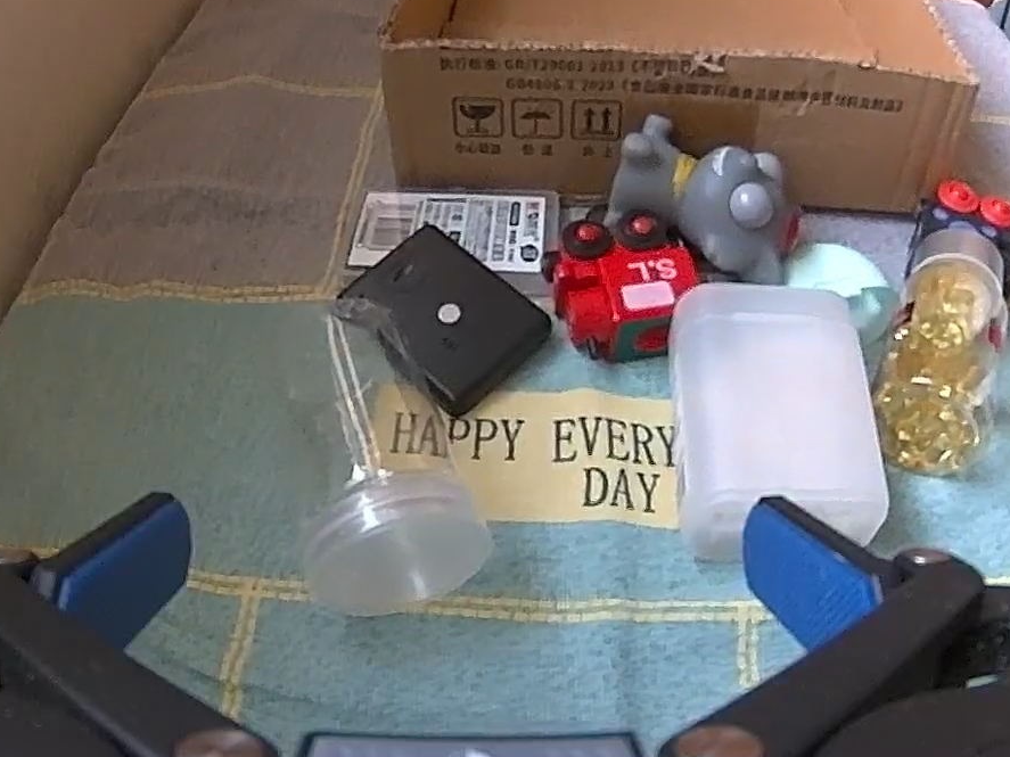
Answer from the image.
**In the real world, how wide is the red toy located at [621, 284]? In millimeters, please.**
I'd estimate 53 mm.

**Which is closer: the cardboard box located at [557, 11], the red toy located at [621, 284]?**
That's the red toy.

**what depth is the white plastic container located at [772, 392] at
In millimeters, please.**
Roughly 246 mm.

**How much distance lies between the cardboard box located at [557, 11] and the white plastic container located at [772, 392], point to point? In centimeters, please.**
Close to 30.2 cm.

